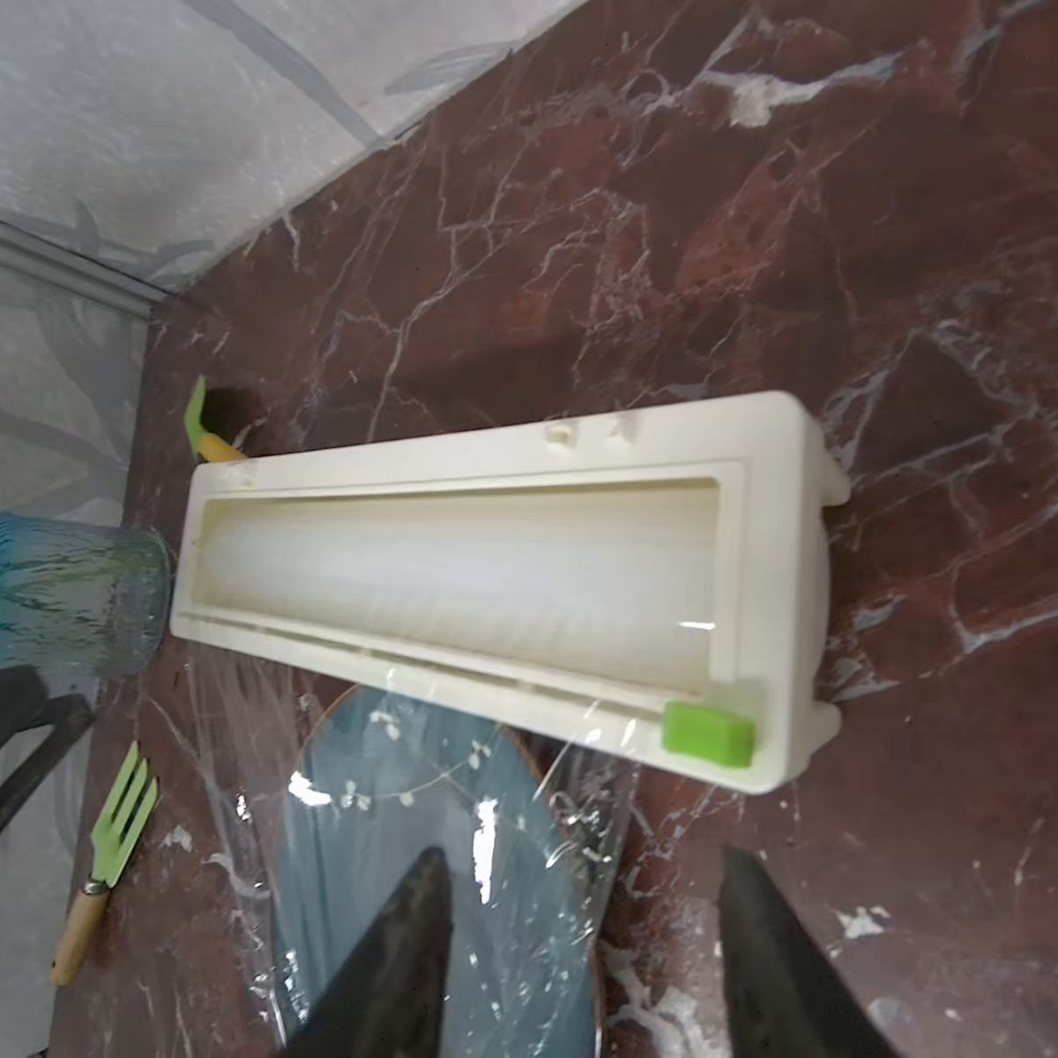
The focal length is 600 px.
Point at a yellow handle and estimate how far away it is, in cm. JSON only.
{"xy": [90, 901], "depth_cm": 49.7}
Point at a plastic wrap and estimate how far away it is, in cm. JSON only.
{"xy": [361, 777], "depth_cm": 32.0}
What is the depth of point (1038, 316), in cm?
18.4
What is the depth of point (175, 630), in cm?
33.4
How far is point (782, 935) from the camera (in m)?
0.073
